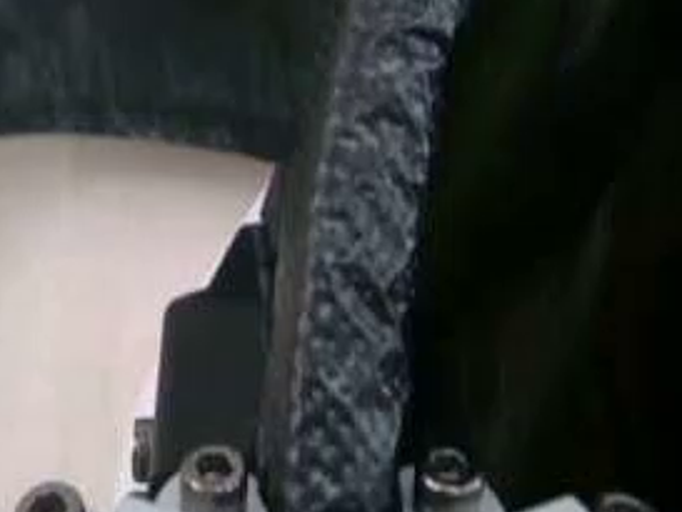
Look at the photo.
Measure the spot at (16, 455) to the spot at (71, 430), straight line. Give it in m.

0.036 m

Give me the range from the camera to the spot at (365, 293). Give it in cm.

9.5 cm

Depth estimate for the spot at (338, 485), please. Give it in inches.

3.6 in

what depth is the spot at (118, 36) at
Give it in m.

0.426 m

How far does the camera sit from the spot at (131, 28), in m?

0.429 m

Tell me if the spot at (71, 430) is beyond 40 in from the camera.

no

